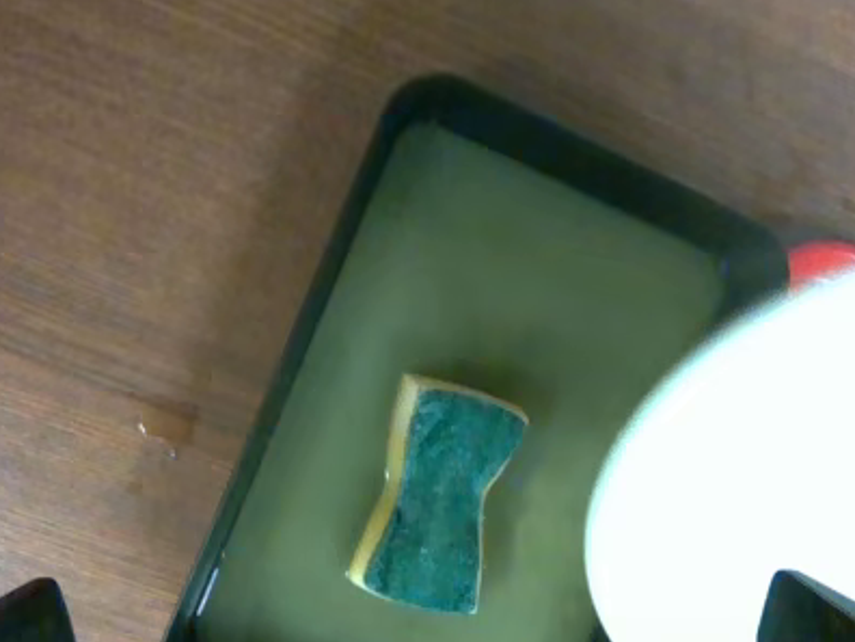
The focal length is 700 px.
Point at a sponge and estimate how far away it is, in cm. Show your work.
Pixel: (439, 498)
Edges: (408, 604), (467, 387)
Size in the image = sqrt((467 - 408)^2 + (604 - 387)^2) = 225 px
Actual size: about 9.2 cm
Depth = focal length * actual size / size in the image = 700 * 9.2 / 225 = 28.6 cm
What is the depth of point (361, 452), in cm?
31.0
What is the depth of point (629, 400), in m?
0.33
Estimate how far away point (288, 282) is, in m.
0.31
